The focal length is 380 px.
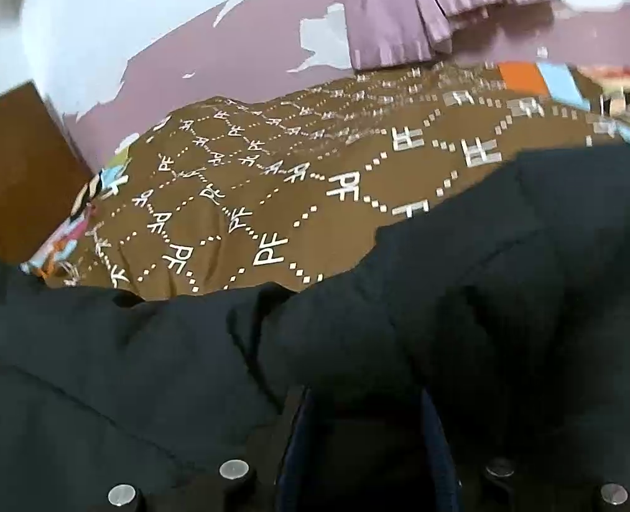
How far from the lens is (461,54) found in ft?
2.499

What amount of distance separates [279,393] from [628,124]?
0.601m

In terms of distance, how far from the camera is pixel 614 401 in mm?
79

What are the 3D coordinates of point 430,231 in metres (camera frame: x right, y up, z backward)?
(0.035, 0.008, -0.112)

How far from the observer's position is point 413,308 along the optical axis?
10.5 centimetres

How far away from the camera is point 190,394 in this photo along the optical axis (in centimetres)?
13.1

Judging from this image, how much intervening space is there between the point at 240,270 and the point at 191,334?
5.57 inches

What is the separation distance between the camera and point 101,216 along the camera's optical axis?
0.624 meters

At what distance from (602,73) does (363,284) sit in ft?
2.613

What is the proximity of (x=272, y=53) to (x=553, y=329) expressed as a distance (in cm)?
96.8

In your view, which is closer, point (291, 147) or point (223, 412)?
point (223, 412)

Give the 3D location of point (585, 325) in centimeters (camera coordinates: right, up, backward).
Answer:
(7.6, -1.8, -8.8)

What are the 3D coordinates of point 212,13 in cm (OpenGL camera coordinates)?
(-28.7, 63.4, -82.9)

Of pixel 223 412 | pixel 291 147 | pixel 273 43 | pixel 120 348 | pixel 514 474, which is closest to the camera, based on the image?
pixel 514 474

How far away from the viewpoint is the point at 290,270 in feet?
0.861

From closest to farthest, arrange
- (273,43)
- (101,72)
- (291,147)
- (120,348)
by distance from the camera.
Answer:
(120,348) < (291,147) < (273,43) < (101,72)

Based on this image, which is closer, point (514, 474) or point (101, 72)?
point (514, 474)

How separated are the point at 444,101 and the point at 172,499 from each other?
0.362 metres

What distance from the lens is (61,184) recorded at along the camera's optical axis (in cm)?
103.0

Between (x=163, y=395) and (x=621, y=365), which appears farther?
(x=163, y=395)

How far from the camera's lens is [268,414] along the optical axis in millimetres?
120

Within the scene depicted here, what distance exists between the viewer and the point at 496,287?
0.314 feet

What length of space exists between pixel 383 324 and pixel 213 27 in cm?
101.7
